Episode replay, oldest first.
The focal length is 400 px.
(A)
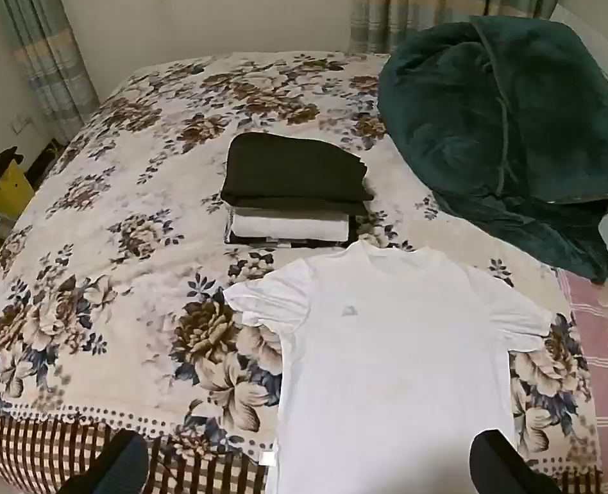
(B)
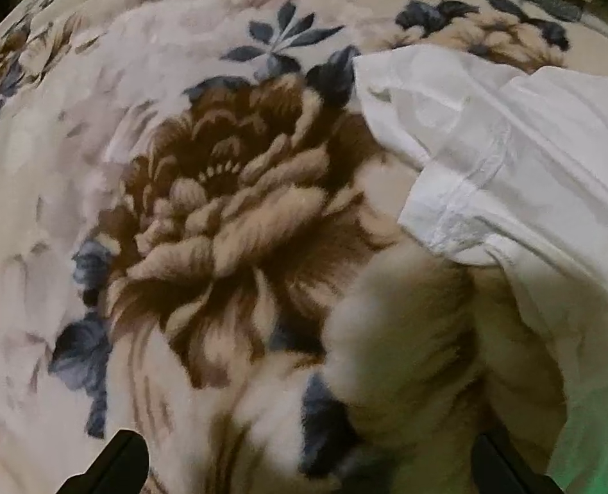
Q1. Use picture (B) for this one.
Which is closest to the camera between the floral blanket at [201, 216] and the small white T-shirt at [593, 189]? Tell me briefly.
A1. The small white T-shirt, it seems.

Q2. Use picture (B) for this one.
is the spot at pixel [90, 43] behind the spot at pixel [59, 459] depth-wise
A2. Yes.

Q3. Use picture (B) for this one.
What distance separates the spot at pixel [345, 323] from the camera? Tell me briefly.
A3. 147 mm or so.

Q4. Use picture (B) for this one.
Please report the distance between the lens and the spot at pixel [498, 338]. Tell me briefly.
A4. Roughly 136 mm.

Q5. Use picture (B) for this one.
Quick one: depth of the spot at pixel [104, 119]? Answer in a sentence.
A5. It's roughly 225 mm from the lens.

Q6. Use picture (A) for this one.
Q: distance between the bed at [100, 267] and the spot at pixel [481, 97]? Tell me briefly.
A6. Best guess: 1124 mm.

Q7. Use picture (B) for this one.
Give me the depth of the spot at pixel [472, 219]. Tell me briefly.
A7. Looks like 134 mm.

